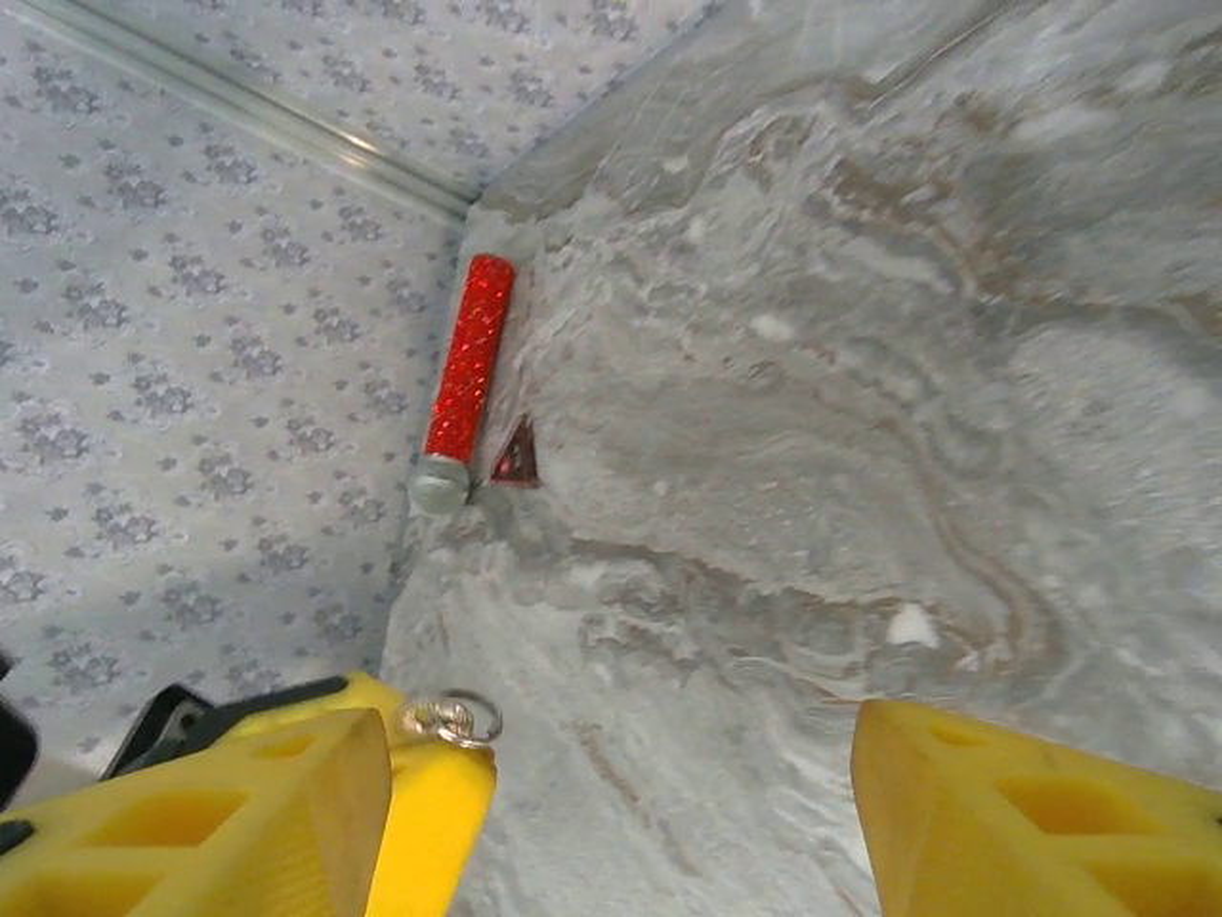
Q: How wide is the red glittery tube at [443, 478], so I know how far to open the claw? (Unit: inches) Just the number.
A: 1.6
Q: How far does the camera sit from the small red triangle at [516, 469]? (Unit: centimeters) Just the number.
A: 57.2
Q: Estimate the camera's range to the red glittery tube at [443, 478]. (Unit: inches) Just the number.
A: 23.8
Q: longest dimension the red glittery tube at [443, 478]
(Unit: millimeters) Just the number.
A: 228
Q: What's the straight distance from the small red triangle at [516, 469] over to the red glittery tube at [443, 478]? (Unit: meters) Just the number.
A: 0.072
